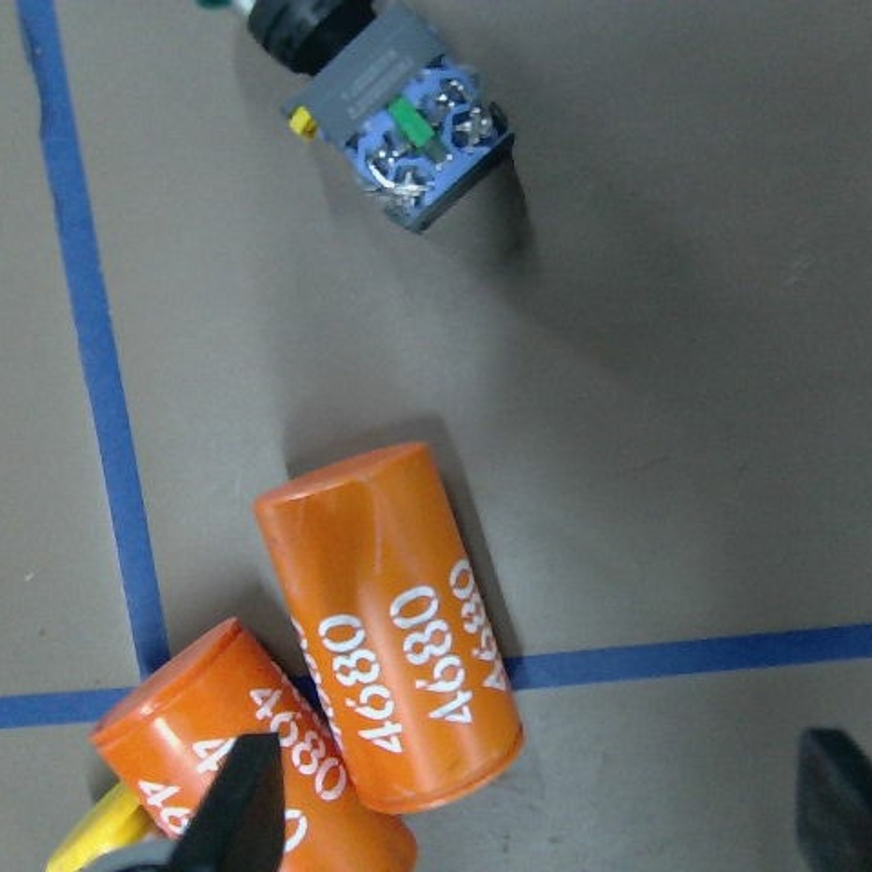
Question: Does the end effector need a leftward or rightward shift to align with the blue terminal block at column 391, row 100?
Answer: left

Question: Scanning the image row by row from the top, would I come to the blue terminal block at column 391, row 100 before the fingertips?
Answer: Yes.

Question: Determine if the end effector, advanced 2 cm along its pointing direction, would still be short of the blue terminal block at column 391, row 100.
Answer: Yes.

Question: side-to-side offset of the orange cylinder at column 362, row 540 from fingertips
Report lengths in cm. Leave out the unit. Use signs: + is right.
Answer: -3.9

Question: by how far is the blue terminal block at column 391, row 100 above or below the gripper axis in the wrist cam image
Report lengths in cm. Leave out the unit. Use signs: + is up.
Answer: +13.0

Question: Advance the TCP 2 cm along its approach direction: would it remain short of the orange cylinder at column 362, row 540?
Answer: Yes.

